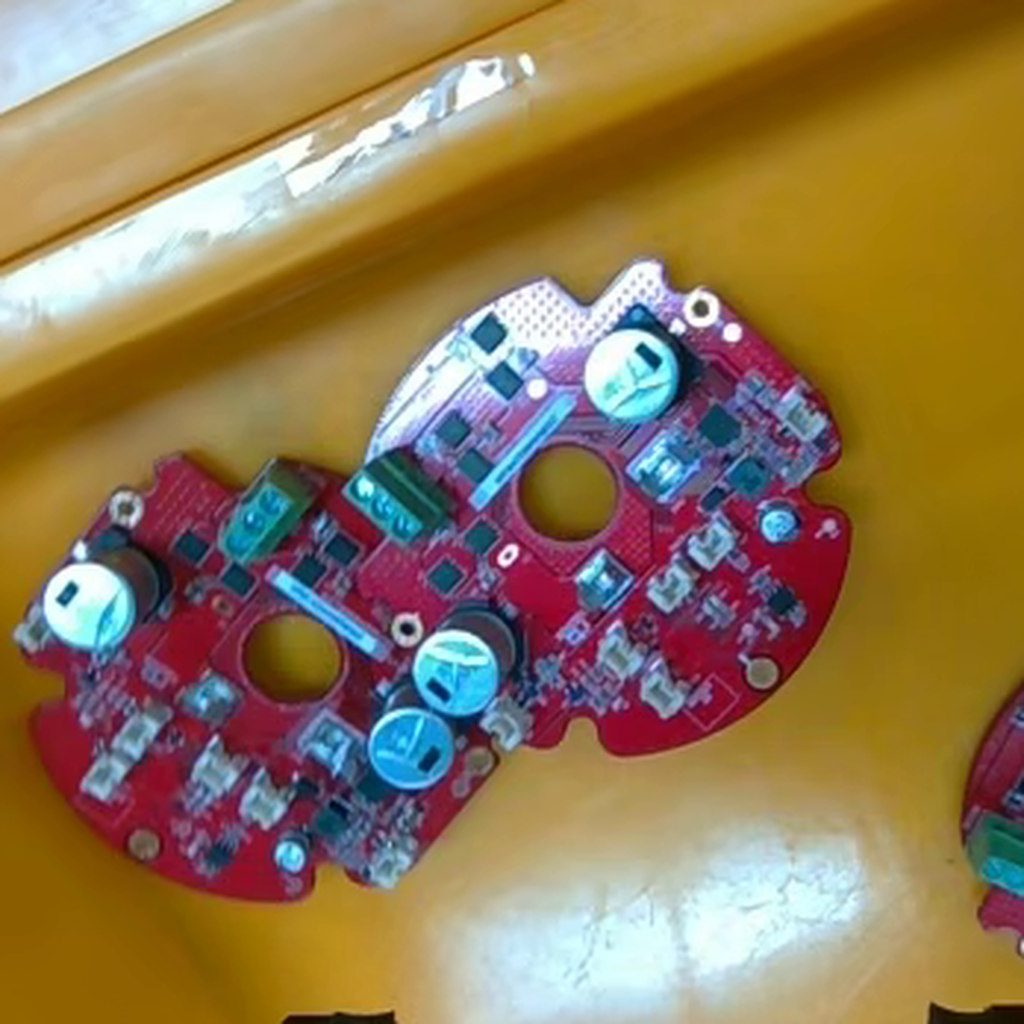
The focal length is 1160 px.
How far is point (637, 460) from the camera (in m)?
0.215
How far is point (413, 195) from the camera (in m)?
0.145
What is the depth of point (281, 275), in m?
0.150
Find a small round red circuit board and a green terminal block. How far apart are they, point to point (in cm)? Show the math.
Small round red circuit board: at (448, 625), depth ~ 21.8 cm
Green terminal block: at (392, 492), depth ~ 20.8 cm
Offset across the image ~ 2.6 cm
Depth offset = 21.8 - 20.8 = 1.0 cm
Straight-line distance = sqrt(offset across the image**2 + depth offset**2) = sqrt(2.6**2 + 1.0**2) = 2.8 cm
